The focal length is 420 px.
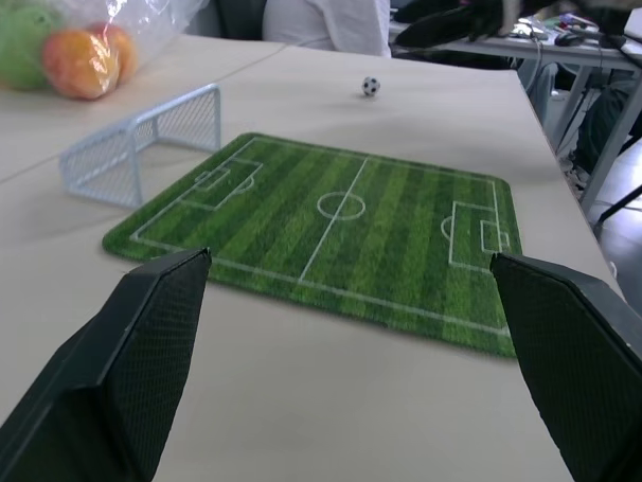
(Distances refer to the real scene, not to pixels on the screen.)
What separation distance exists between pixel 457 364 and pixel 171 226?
0.174 m

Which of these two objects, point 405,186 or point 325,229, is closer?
point 325,229

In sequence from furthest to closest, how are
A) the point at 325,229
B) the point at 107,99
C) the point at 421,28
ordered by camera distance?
the point at 107,99, the point at 421,28, the point at 325,229

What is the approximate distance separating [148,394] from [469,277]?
0.192 m

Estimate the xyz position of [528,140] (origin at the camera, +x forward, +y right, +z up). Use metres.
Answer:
(0.406, 0.203, 0.099)

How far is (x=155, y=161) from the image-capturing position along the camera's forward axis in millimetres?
322

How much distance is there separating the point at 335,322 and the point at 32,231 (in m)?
0.186

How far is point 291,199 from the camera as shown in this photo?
28.3cm

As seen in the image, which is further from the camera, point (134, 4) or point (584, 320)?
point (134, 4)

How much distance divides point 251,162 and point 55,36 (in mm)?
253

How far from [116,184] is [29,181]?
2.45 inches

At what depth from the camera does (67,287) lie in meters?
0.206

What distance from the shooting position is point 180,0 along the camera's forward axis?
0.573 m

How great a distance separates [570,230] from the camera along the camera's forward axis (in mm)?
273

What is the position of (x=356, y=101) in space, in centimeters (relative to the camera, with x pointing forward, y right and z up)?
(48.0, 4.1, 16.1)

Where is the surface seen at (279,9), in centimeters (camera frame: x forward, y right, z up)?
(105.5, -10.6, 59.2)

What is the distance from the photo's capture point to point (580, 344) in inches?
2.72

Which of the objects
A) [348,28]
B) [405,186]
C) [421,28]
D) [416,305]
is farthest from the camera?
[348,28]

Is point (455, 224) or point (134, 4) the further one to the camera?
point (134, 4)

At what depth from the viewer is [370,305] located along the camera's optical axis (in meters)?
0.202

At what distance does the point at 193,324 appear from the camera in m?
0.091

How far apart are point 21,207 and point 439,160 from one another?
1.003 ft

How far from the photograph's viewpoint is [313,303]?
20.2 cm
